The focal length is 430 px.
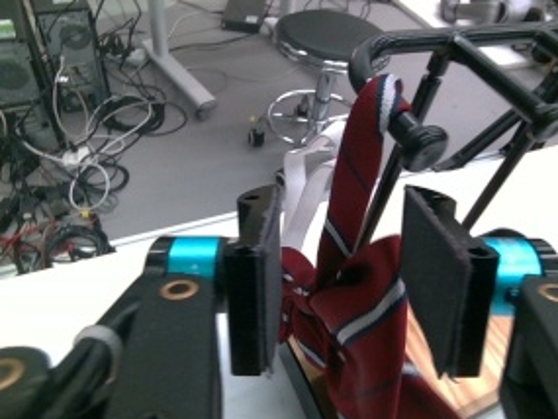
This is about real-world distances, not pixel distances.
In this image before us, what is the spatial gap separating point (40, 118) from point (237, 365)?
1.340m

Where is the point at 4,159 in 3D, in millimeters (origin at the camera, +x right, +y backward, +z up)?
(-759, -1212, 139)

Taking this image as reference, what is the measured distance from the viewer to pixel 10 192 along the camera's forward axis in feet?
3.854

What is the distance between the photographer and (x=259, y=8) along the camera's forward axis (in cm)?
213.3

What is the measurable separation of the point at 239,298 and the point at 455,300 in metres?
0.038

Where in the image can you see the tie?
(357, 300)

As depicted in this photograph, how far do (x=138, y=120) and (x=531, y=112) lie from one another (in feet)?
4.803

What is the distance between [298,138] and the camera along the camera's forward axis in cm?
146.6

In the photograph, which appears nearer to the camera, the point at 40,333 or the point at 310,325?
the point at 310,325

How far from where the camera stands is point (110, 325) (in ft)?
0.223

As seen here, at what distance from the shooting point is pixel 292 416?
23.7 centimetres

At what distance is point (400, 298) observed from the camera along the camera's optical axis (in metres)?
0.099

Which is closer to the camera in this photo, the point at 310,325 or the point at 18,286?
the point at 310,325

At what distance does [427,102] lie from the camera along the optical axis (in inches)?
6.55

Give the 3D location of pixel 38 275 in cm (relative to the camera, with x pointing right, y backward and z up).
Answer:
(-16.9, -30.7, -4.6)

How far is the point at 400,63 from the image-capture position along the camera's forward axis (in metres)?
2.019

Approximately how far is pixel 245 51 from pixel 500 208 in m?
1.702

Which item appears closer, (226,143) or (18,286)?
(18,286)
